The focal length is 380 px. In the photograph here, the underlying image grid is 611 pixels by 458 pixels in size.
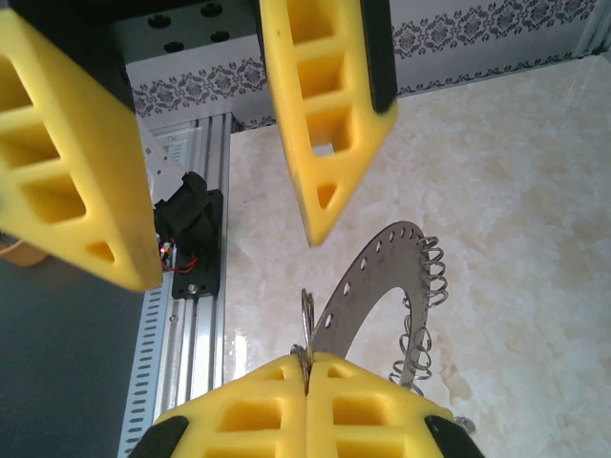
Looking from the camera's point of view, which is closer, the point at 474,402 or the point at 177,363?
the point at 474,402

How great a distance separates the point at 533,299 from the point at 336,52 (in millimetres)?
484

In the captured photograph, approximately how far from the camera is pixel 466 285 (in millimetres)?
485

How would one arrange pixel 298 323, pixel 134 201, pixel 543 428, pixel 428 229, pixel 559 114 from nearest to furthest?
pixel 134 201 < pixel 543 428 < pixel 298 323 < pixel 428 229 < pixel 559 114

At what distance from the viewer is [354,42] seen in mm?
79

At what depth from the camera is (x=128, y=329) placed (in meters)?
0.54

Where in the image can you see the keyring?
[372,272]

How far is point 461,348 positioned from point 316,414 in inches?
17.09

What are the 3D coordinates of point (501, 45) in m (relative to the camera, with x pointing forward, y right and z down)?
(0.719, 0.379, -0.364)

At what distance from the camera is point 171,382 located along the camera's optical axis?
486 millimetres

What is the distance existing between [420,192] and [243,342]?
1.127ft

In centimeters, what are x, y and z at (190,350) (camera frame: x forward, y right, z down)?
(50.5, -15.6, 15.9)

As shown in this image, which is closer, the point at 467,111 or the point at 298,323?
the point at 298,323

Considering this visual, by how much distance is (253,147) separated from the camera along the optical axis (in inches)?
27.99

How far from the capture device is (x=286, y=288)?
53.1 cm

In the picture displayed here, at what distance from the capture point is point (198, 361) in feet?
1.63

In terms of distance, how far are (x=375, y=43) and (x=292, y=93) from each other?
0.068 ft

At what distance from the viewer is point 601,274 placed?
0.46 metres
